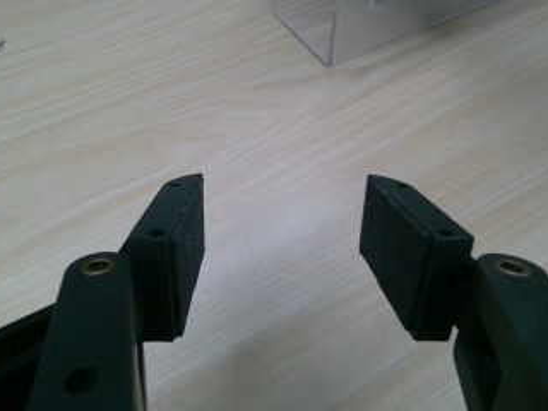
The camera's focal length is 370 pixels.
Which is further off, the point at (257, 199) or the point at (95, 33)? Answer in a sentence. Answer: The point at (95, 33), it's more distant.
How far into the scene is the point at (194, 81), counting from the camera? (in cm) No need to be exact. Answer in a sentence. Answer: The point at (194, 81) sits about 21 cm away.
Which is farther from the spot the photo was taken from, the point at (12, 365) or the point at (168, 141)? Answer in a sentence. Answer: I'd go with the point at (168, 141).
Could you work out the distance between the point at (74, 226) and the point at (194, 81)? (in cm) No need to be exact. Tell me briefly. Answer: Around 11 cm.
Need depth of the point at (74, 226) from the camera. (in cm) No need to be exact. Tell me briefly. Answer: Roughly 16 cm.
